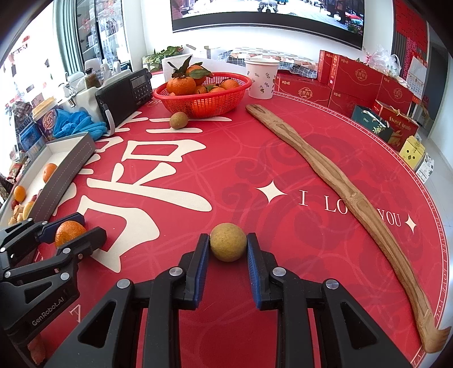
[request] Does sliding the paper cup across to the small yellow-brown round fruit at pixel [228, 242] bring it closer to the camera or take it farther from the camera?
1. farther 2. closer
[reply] 2
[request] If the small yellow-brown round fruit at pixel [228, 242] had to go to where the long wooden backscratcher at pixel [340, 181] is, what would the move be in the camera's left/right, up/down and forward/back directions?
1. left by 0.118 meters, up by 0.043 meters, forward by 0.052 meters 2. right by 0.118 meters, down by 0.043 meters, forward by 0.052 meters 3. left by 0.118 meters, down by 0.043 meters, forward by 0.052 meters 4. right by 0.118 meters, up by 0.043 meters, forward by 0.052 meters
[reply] 4
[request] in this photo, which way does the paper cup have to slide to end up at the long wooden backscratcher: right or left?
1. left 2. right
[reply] 2
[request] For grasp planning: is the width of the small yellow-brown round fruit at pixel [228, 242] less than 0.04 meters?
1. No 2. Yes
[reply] 2
